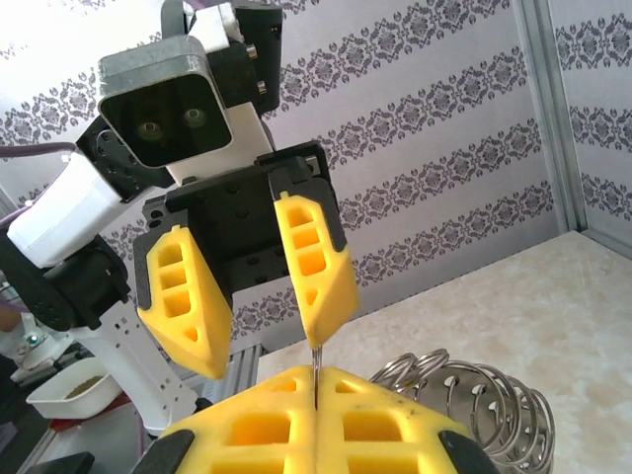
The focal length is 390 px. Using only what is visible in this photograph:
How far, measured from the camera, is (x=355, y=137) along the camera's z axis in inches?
29.02

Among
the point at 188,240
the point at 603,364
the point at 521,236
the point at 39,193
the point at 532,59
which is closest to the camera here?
the point at 188,240

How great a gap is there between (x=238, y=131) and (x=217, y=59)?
44 millimetres

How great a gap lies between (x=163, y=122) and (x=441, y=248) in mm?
762

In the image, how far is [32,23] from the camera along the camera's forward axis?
63.6 cm

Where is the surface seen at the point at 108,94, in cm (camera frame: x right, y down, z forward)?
(-7.4, -5.2, 13.6)

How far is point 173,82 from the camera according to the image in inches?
5.49

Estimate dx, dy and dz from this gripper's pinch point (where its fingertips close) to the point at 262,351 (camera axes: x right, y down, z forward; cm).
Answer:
(-12.4, 21.6, 79.4)

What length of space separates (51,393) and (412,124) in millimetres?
1062

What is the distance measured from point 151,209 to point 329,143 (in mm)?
577

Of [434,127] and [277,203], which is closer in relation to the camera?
[277,203]

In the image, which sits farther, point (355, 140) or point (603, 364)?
point (355, 140)

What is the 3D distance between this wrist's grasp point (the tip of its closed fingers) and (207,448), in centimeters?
3.8

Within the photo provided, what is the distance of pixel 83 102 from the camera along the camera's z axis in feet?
2.251

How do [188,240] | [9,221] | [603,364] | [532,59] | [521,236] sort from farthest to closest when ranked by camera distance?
[521,236]
[532,59]
[603,364]
[9,221]
[188,240]

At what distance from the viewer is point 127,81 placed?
5.45 inches

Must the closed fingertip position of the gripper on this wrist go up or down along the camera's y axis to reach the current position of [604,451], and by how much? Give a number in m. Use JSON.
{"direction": "down", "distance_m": 0.194}

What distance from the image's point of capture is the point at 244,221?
20.0cm

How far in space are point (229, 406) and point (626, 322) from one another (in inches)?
26.00

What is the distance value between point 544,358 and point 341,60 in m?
0.579

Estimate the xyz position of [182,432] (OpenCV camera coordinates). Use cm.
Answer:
(-2.2, 3.2, 6.4)

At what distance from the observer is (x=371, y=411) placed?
71 millimetres

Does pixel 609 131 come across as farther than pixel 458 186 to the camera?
No

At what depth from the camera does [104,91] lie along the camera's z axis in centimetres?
13.7

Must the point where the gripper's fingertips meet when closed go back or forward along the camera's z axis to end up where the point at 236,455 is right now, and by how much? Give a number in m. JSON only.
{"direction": "back", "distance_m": 0.035}

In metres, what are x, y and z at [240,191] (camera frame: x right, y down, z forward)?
(-0.037, -0.024, 0.189)

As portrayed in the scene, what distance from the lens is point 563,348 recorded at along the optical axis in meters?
0.552
